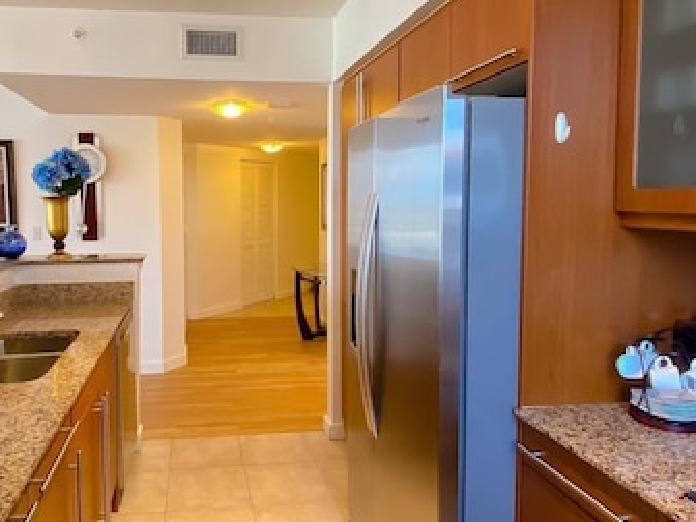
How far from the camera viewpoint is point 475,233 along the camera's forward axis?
1590 millimetres

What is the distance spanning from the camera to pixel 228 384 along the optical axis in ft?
14.7

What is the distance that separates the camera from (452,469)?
5.38 ft

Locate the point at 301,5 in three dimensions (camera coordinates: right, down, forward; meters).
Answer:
(-0.29, -1.47, 3.08)

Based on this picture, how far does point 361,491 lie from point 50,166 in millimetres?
2229

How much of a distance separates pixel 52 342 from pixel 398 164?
5.43ft

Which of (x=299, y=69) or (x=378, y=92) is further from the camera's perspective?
(x=299, y=69)

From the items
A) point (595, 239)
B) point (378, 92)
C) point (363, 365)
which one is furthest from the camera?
point (378, 92)

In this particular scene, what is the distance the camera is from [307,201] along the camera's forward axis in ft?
29.2

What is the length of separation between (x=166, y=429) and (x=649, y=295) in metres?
2.91

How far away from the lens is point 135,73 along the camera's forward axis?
304 cm

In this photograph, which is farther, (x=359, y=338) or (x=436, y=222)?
(x=359, y=338)

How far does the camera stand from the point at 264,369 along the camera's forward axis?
4877 mm

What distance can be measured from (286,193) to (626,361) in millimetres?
7266

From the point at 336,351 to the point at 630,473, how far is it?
7.72 ft

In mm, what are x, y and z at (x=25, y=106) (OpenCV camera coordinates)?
(-2734, -1309, 4210)

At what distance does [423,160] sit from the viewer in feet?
5.42

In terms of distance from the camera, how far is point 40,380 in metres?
1.70

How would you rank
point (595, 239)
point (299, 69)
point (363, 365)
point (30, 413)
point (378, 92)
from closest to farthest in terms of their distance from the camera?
point (30, 413) → point (595, 239) → point (363, 365) → point (378, 92) → point (299, 69)

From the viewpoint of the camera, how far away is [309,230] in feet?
29.7

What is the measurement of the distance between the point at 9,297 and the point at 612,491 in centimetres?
275

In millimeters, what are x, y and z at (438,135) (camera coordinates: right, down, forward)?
(236, -353, 1573)

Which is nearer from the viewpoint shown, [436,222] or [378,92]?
[436,222]
